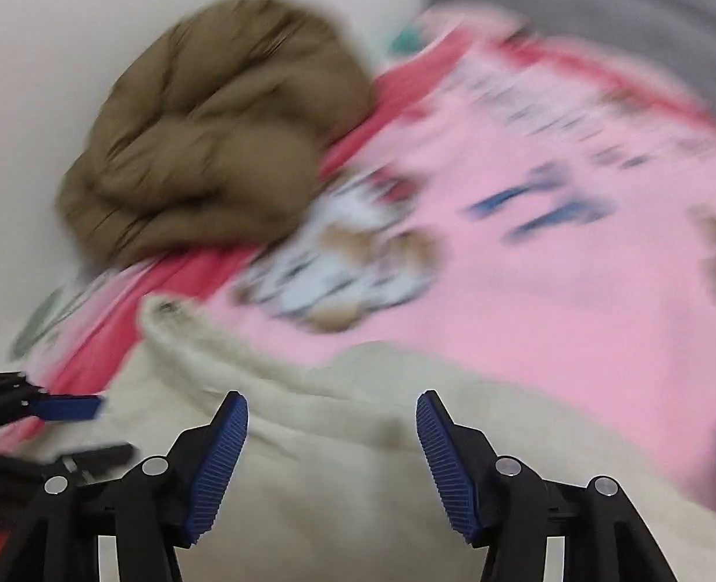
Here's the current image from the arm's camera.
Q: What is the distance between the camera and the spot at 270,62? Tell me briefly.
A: That's 46.0 cm.
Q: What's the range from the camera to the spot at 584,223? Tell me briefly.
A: Approximately 36.7 cm.
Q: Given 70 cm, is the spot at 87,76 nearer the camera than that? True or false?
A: true
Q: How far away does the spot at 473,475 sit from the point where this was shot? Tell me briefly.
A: About 7.3 cm from the camera.
